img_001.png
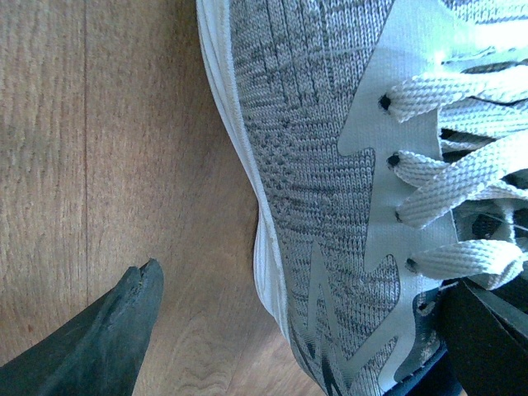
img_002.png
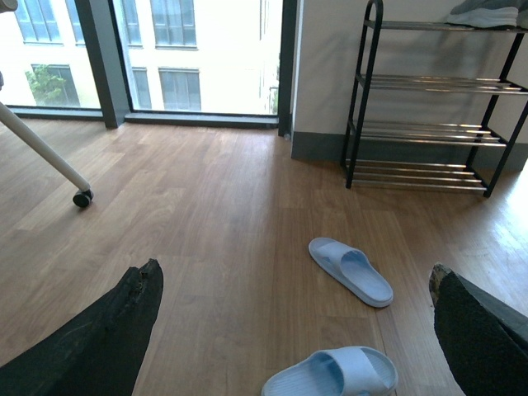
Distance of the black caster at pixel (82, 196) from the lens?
Maybe 103.9 cm.

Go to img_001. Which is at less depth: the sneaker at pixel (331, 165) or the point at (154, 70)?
Closer: the sneaker at pixel (331, 165)

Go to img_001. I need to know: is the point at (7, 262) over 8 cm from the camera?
Yes

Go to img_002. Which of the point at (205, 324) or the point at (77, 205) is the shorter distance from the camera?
The point at (205, 324) is nearer.

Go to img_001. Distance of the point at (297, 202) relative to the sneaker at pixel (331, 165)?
Approximately 1.9 cm.

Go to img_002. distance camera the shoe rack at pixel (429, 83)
That's 109.4 cm.

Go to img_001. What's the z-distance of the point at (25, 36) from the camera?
10.7 cm.

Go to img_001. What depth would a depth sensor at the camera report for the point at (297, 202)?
The camera is 10.0 cm from the point at (297, 202).

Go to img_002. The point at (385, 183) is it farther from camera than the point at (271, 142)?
No

